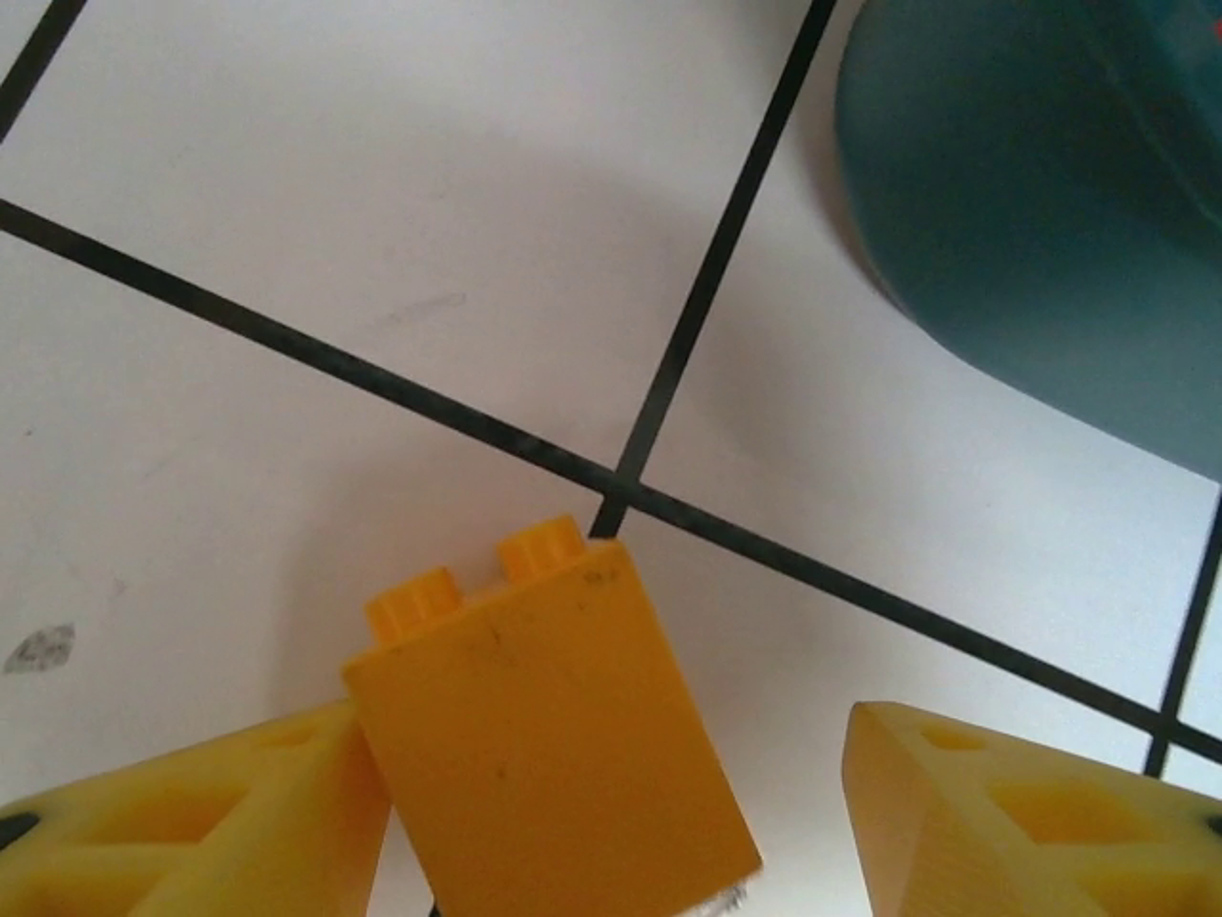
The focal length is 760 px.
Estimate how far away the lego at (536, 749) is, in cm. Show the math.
Real size ≈ 3.1 cm
Opposite edges: (398, 810), (684, 686)
Size in the image = sqrt((684 - 398)^2 + (810 - 686)^2) = 312 px
Depth = focal length * real size / size in the image = 760 * 3.1 / 312 = 7.6 cm
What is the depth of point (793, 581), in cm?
11.5
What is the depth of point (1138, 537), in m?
0.126
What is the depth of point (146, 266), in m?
0.104
